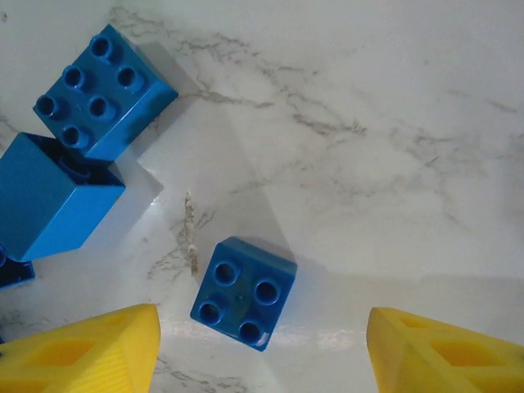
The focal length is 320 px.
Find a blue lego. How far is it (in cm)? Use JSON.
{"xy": [248, 282], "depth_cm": 11.6}
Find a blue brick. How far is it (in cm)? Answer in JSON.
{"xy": [106, 97], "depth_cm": 12.2}
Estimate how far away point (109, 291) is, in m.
0.148
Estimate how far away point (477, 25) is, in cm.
12.0
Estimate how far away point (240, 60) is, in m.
0.135
